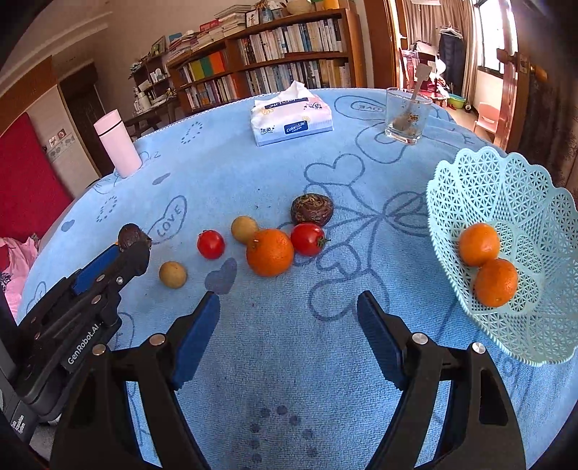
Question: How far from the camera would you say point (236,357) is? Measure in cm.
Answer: 14.2 centimeters

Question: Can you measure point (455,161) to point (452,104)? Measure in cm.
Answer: 413.0 centimeters

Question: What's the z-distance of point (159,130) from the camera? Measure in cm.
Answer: 46.4 centimeters

